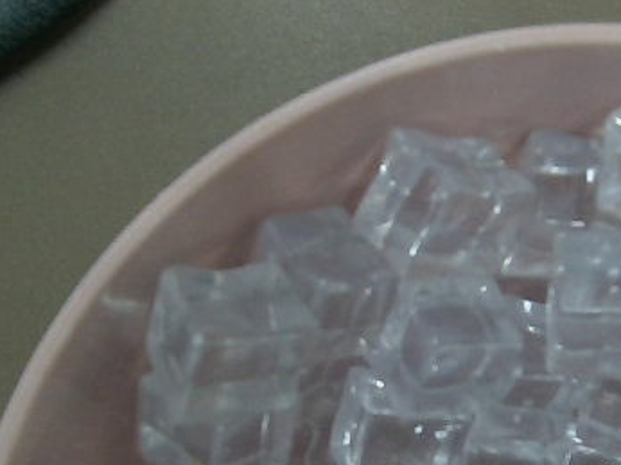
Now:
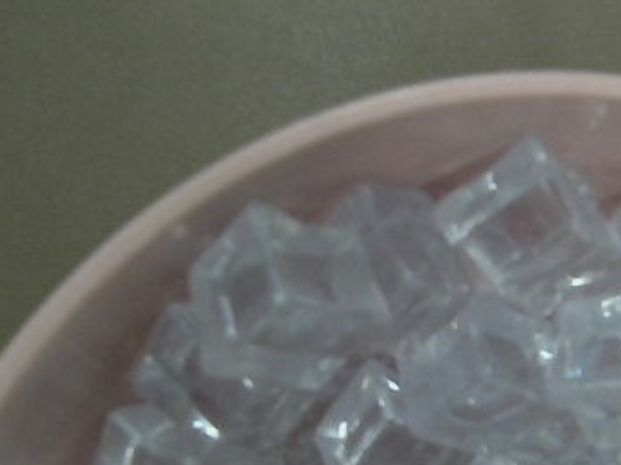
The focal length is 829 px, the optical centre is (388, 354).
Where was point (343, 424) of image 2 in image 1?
[346, 431]
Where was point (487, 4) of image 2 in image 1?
[384, 3]
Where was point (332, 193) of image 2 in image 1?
[241, 234]
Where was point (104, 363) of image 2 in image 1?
[100, 444]
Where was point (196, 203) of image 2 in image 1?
[105, 288]
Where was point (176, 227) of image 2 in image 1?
[98, 312]
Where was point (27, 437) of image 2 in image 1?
out of view
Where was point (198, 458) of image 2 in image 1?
out of view
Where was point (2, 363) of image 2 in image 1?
out of view
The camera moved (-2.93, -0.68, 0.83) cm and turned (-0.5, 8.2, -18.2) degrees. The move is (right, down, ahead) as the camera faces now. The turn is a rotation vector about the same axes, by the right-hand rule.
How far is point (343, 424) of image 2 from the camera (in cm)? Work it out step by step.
Same point in image 1: (346, 431)
Lens distortion: small
With the camera's turn undone = (346, 431) rotated by (0.5, -8.2, 18.2) degrees = (206, 389)
Shift in x = 206 − 343 = -137 px
Pixels from centre = 206 − 388 = -182 px
Depth = (focal length × move right − pixels from centre × move ahead) / shift = (829 × (-2.93) − (-182) × 0.83) / (-137) = (-2428.97 − (-151.06)) / (-137) = -2277.91 / (-137) = 16.6 cm
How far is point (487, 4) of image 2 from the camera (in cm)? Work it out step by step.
Same point in image 1: (384, 3)
Lens distortion: small
With the camera's turn undone = (384, 3) rotated by (0.5, -8.2, 18.2) degrees = (379, -8)
Shift in x = 379 − 487 = -108 px
Pixels from centre = 379 − 388 = -9 px
Depth = (focal length × move right − pixels from centre × move ahead) / shift = (829 × (-2.93) − (-9) × 0.83) / (-108) = (-2428.97 − (-7.47)) / (-108) = -2421.5 / (-108) = 22.4 cm
